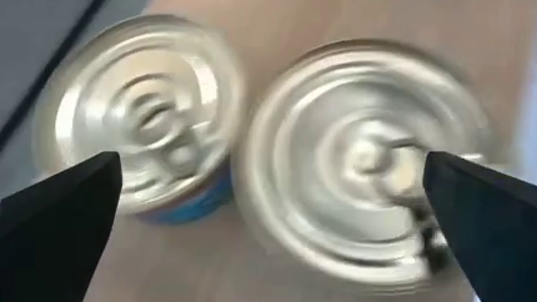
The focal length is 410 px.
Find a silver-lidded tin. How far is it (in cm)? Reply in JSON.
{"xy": [144, 97], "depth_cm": 15.5}
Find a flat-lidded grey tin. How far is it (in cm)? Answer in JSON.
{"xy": [366, 105], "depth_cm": 13.0}
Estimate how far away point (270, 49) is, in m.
0.207
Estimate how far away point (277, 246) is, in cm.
12.6
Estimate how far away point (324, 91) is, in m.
0.134
